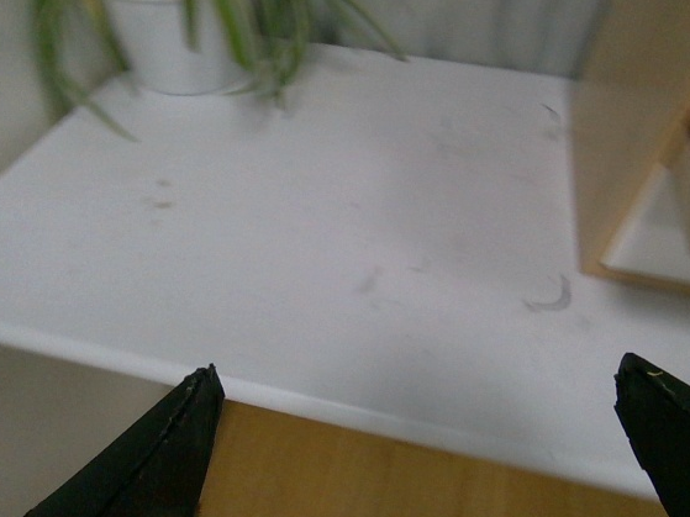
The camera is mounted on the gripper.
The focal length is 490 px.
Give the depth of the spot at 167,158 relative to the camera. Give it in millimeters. roughly 499 mm
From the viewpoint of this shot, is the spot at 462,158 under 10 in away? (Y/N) N
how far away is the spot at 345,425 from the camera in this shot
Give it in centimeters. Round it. roughly 32 cm
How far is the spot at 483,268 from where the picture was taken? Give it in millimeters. roughly 410 mm
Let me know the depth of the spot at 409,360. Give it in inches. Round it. roughly 14 in
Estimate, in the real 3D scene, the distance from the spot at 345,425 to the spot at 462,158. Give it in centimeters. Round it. roughly 32 cm
